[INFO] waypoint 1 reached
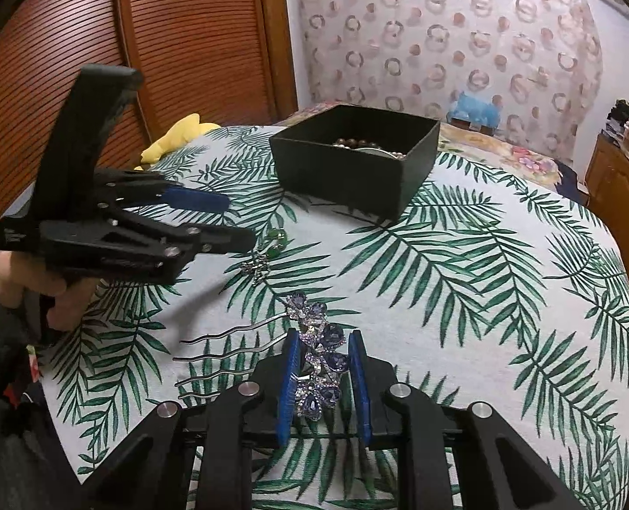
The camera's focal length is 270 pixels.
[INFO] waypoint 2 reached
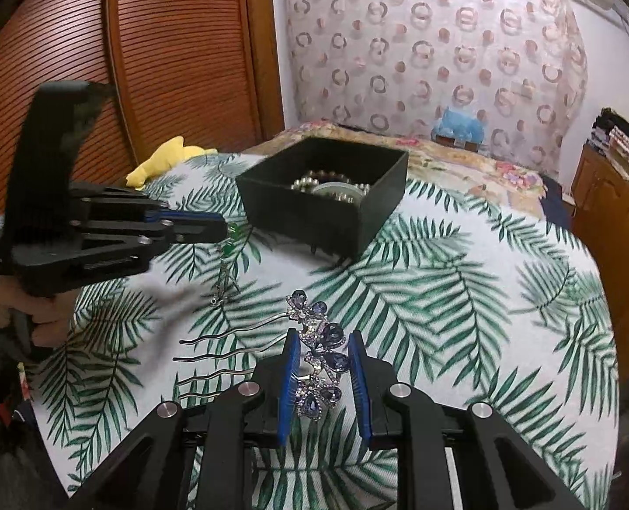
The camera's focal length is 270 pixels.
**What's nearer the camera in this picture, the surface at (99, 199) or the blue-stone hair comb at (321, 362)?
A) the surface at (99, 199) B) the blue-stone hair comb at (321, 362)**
B) the blue-stone hair comb at (321, 362)

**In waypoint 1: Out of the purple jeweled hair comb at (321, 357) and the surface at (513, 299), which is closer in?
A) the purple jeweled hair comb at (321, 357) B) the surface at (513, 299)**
A) the purple jeweled hair comb at (321, 357)

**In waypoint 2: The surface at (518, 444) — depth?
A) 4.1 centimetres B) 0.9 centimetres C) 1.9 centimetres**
A) 4.1 centimetres

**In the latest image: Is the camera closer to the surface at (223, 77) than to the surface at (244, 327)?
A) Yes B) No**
B) No

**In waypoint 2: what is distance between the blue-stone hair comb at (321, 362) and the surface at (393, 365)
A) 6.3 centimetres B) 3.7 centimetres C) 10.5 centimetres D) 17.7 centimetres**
A) 6.3 centimetres

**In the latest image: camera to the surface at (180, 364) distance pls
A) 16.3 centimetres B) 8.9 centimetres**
A) 16.3 centimetres

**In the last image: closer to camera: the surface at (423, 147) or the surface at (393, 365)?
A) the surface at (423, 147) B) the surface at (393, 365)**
B) the surface at (393, 365)

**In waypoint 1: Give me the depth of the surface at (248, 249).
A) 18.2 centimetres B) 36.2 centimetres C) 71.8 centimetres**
A) 18.2 centimetres

